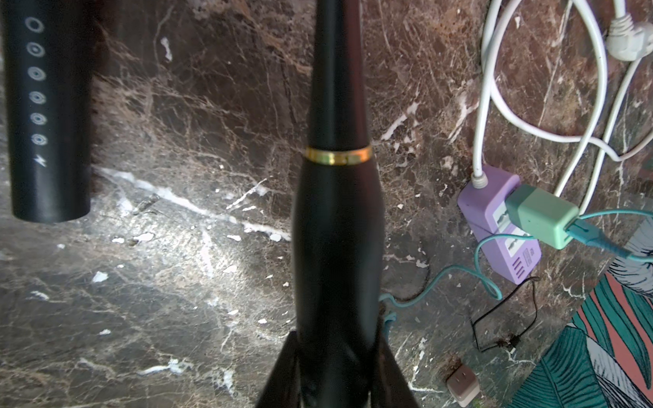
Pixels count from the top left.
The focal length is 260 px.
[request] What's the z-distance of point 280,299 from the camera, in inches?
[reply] 8.2 in.
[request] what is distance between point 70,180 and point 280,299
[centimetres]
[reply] 14.4 cm.
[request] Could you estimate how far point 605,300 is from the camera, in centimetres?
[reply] 59.8 cm.
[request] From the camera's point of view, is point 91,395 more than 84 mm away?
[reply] Yep.
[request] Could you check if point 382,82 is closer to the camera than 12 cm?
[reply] Nope.
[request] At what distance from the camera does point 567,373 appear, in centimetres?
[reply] 58.8 cm.
